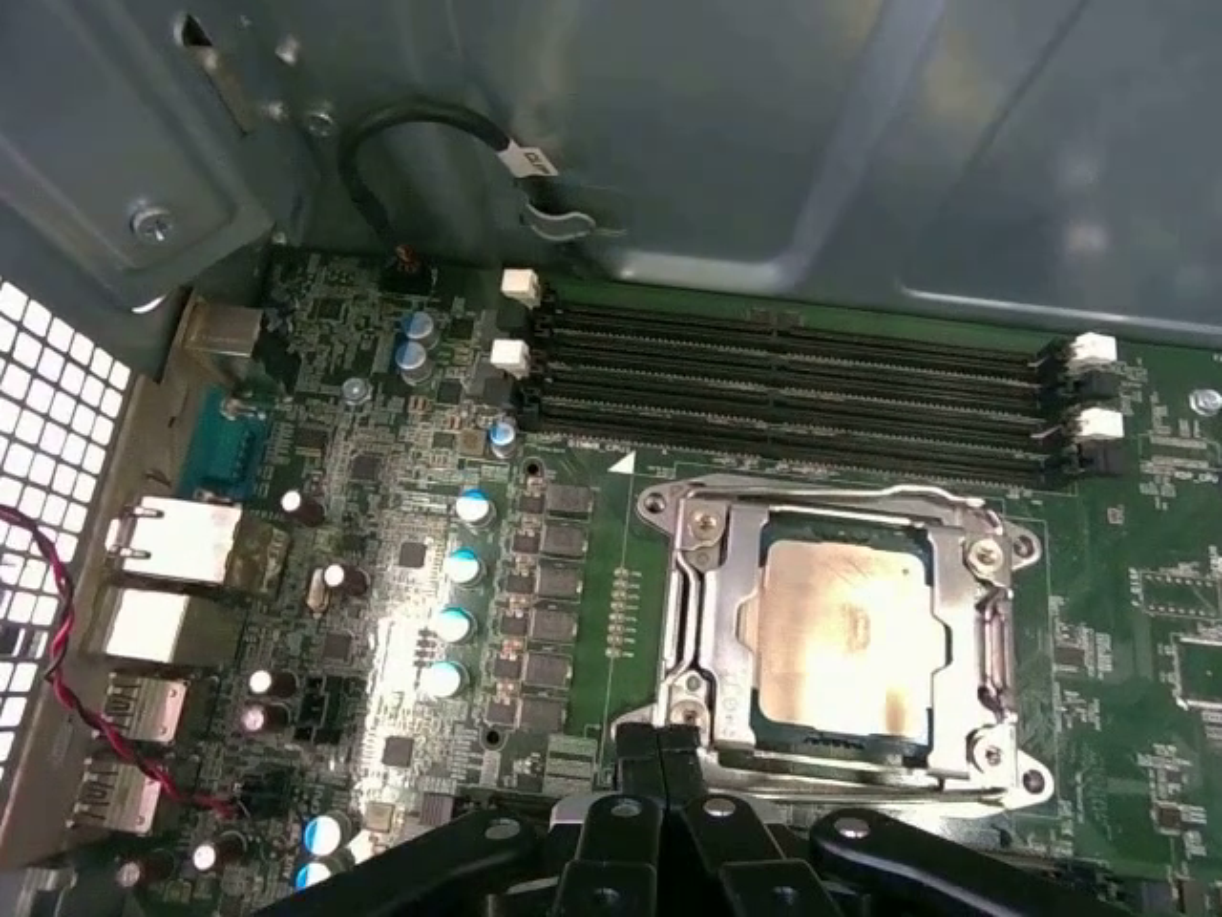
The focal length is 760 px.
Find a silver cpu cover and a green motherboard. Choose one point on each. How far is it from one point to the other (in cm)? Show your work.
Silver cpu cover: at (871, 644), depth ≈ 17.6 cm
Green motherboard: at (1117, 616), depth ≈ 18.7 cm
Difference in the image plane ≈ 6.6 cm
Depth difference = 18.7 − 17.6 = 1.1 cm
Total distance = √(difference in the image plane² + depth difference²) = √(6.6² + 1.1²) = 6.7 cm
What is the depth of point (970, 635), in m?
0.18
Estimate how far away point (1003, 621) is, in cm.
18.0
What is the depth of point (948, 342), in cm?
20.5
